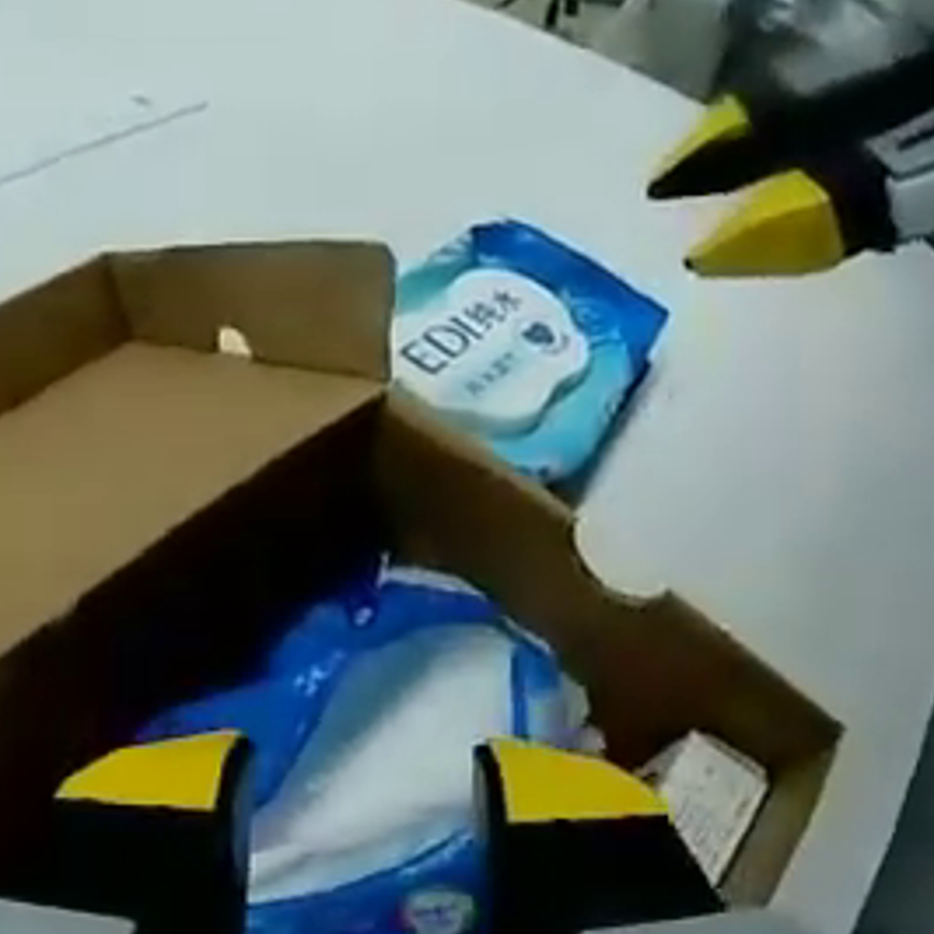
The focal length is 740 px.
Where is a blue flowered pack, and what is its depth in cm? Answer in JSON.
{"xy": [522, 337], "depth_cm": 30.3}
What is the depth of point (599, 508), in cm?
29.1
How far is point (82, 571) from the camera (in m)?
0.151
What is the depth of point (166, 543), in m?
0.157
